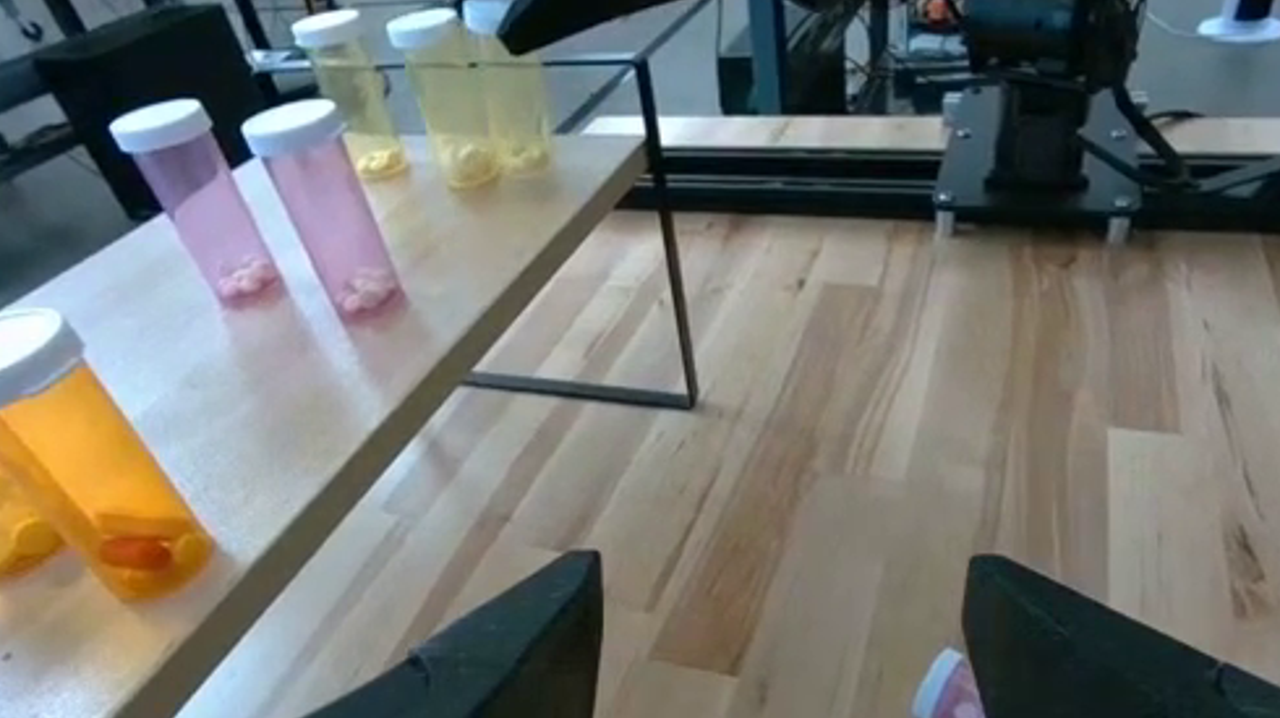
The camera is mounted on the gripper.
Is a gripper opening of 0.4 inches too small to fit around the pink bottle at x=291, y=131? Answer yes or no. Yes.
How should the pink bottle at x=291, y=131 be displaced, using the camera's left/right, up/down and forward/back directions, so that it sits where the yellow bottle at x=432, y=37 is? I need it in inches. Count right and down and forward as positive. 0.5, -2.4, 2.9
